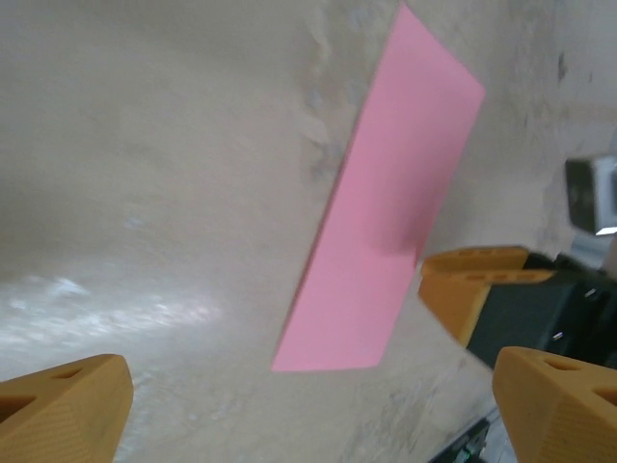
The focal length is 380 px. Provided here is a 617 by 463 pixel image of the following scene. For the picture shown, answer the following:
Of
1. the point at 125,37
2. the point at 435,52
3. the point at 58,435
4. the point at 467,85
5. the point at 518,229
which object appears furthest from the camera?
the point at 518,229

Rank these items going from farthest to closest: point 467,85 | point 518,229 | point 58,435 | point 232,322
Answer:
1. point 518,229
2. point 467,85
3. point 232,322
4. point 58,435

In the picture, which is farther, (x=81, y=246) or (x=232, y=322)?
(x=232, y=322)

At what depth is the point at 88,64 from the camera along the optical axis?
0.104m

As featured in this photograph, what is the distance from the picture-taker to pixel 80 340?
0.411 feet

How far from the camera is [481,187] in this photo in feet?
0.995

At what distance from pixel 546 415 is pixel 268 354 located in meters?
0.136

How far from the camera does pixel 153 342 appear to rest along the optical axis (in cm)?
14.4

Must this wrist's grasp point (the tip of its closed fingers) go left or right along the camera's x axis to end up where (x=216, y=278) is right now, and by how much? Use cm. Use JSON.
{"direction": "left", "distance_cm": 3.7}

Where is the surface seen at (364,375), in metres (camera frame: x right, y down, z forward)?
(0.043, 0.104, 0.266)

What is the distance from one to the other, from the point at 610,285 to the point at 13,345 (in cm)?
24.3

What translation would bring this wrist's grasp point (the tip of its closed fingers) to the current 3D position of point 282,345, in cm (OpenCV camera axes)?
(-1.2, 2.7, 10.2)

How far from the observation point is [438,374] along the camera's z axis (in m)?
0.366

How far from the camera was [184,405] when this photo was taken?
0.537ft

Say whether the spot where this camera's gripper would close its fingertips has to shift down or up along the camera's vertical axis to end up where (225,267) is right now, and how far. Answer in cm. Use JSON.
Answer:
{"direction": "up", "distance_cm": 1.8}

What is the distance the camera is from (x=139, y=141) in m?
0.119

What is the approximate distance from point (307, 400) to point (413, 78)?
0.641 feet

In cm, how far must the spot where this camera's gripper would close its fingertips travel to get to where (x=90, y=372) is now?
4.9

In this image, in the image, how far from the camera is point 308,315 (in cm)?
20.3

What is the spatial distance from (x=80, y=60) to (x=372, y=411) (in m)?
0.291

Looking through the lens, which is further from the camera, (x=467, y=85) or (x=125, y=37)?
(x=467, y=85)

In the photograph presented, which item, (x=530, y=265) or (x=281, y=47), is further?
(x=530, y=265)

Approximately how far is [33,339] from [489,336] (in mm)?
190

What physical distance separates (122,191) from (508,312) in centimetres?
17.5

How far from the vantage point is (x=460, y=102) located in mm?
243

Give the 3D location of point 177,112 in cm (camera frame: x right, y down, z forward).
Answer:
(-4.2, -3.9, 12.5)

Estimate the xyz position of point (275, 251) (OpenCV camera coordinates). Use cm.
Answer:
(-1.3, 1.0, 17.3)
